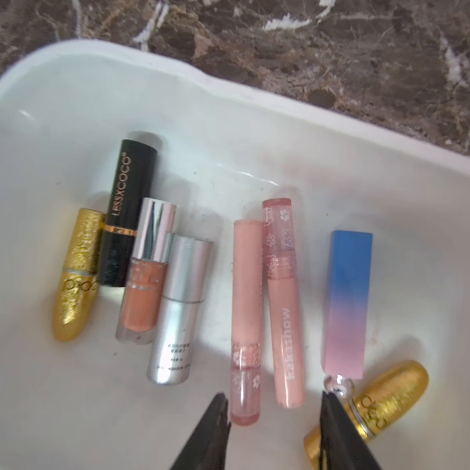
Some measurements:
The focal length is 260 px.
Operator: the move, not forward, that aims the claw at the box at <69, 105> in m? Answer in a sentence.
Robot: The horizontal and vertical correction to target the box at <69, 105> is 0.098 metres to the left and 0.084 metres up.
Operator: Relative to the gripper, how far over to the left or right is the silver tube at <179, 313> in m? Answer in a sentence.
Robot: With respect to the gripper tips, the lateral displacement of the silver tube at <179, 313> is 0.051 metres to the left.
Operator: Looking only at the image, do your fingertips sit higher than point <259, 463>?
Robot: Yes.
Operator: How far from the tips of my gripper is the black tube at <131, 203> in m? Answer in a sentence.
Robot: Measured at the fingertips, my distance to the black tube at <131, 203> is 0.119 metres.
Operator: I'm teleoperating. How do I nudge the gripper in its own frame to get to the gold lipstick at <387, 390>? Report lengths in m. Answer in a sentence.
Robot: You'd move 0.059 metres to the right, 0.039 metres down and 0.026 metres forward.
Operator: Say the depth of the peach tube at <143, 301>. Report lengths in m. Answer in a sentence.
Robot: Judging by eye, the peach tube at <143, 301> is 0.145 metres from the camera.
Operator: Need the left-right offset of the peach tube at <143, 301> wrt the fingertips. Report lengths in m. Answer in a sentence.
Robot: To line the gripper up with the peach tube at <143, 301>, it needs to move 0.072 metres to the left.
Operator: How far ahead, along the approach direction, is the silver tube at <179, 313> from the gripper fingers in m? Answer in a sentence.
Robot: Measured along the approach axis, the fingertips are short of the silver tube at <179, 313> by 0.046 metres.
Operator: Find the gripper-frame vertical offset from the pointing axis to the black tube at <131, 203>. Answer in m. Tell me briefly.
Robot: Move the gripper 0.036 metres up.
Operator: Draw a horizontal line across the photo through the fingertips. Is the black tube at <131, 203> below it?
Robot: No.
